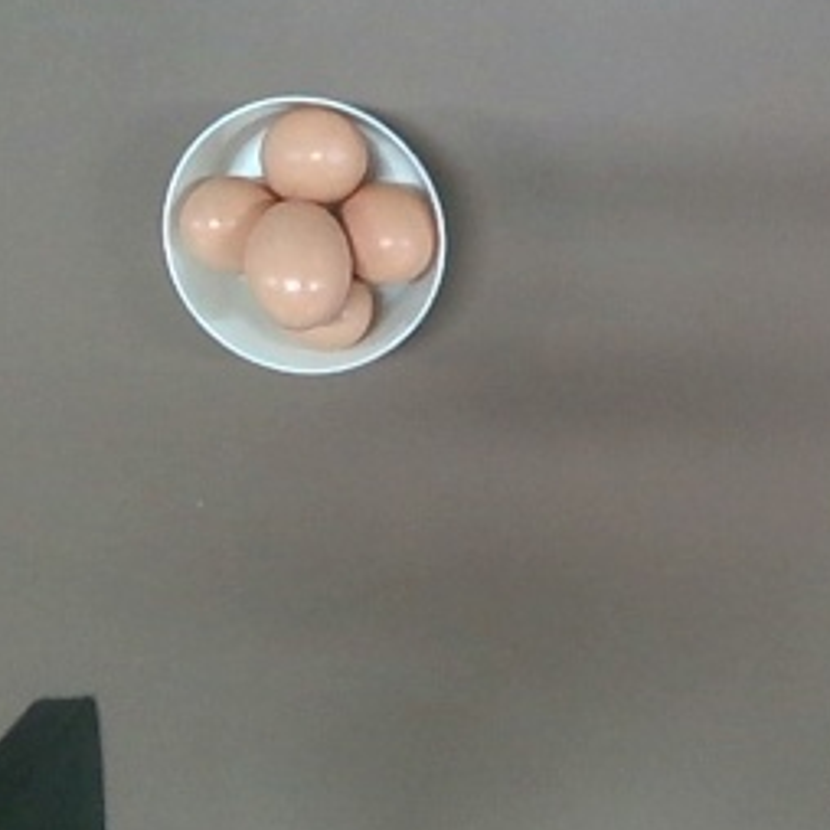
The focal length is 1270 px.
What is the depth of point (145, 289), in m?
0.583
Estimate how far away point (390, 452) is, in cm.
59.7
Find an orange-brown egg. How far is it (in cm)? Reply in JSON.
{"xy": [295, 256], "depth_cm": 51.1}
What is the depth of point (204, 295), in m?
0.545
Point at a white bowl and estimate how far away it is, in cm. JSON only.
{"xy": [217, 295], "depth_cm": 54.7}
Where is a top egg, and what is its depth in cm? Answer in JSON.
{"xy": [312, 142], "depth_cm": 51.8}
